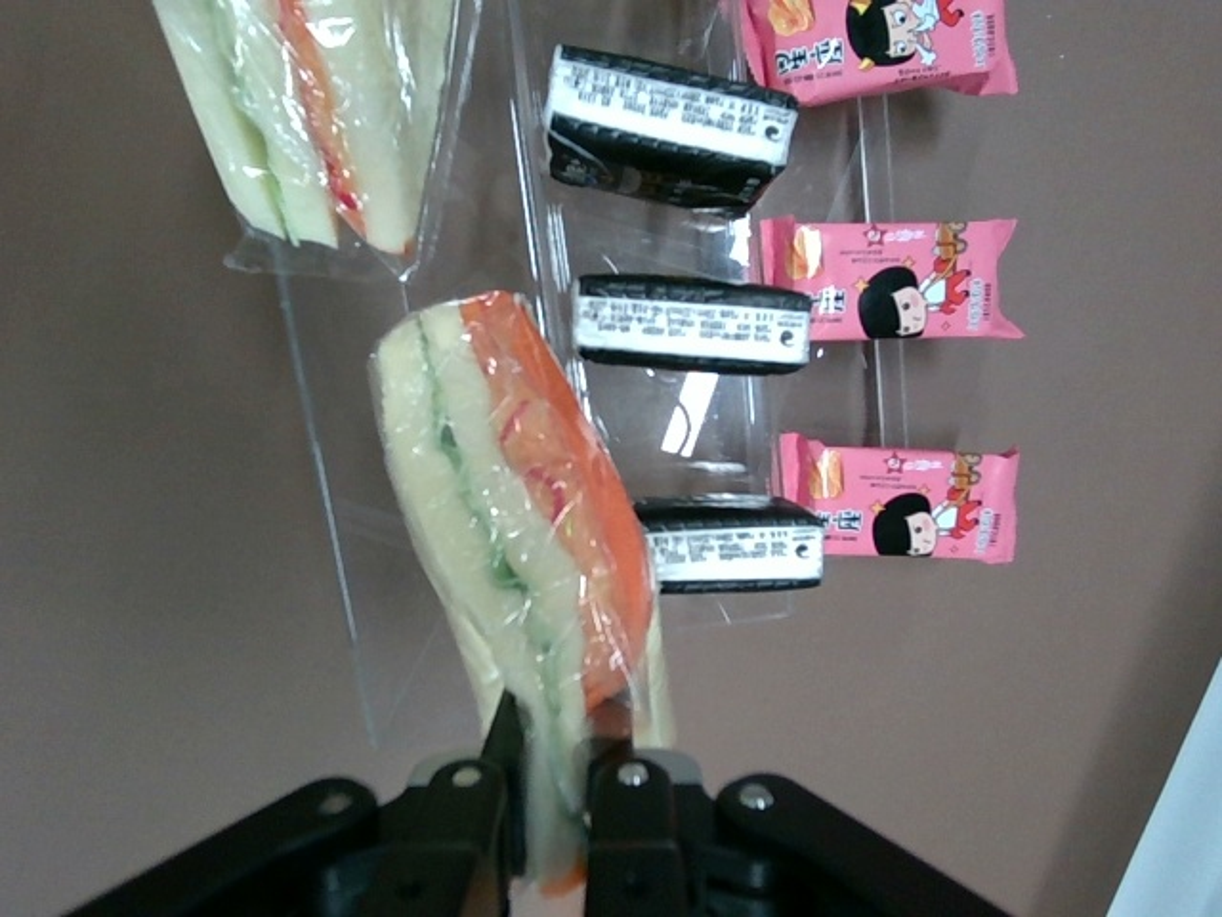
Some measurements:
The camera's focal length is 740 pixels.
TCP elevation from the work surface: 223 millimeters.
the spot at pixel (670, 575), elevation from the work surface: 142 millimeters.
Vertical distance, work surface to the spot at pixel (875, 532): 67 millimeters.
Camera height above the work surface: 368 millimeters.
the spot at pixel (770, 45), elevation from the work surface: 62 millimeters.
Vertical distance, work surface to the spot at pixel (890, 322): 68 millimeters.
